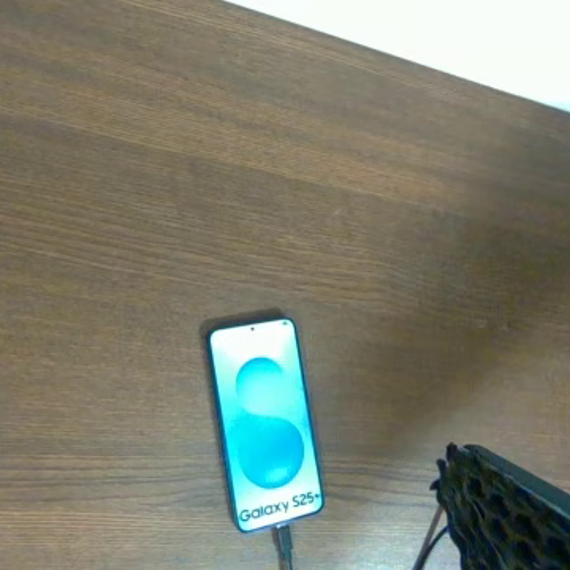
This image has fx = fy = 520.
(1) Work out how far left or right the phone is from the claw. Answer in millimetres.
Solution: right 42 mm
